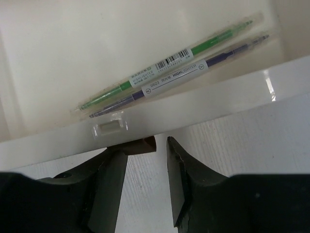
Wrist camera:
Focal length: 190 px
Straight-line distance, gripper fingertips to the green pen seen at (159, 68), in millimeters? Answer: ~58 mm
